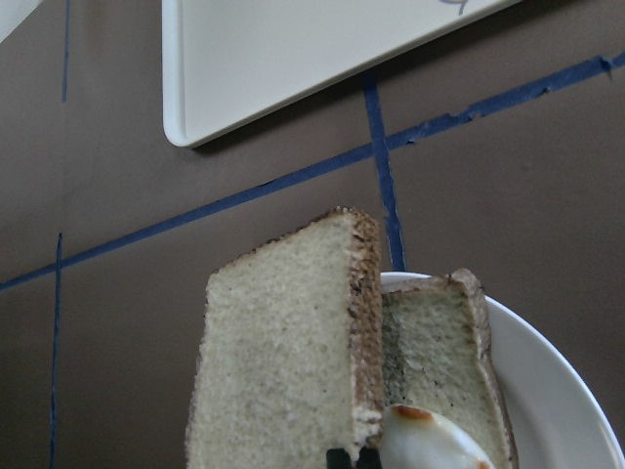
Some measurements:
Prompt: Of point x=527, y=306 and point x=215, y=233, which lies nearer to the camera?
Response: Comparing point x=527, y=306 and point x=215, y=233, the smaller distance from the camera belongs to point x=527, y=306.

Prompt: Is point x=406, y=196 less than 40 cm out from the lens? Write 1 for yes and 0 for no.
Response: 1

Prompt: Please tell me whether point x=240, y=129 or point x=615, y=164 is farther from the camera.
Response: Comparing how far point x=240, y=129 and point x=615, y=164 are from the camera, the farther is point x=240, y=129.

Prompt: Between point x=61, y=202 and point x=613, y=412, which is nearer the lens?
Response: Of point x=613, y=412 and point x=61, y=202, nearest the camera position is point x=613, y=412.

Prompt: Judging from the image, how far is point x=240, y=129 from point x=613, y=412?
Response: The direct distance between point x=240, y=129 and point x=613, y=412 works out to 31.4 cm.

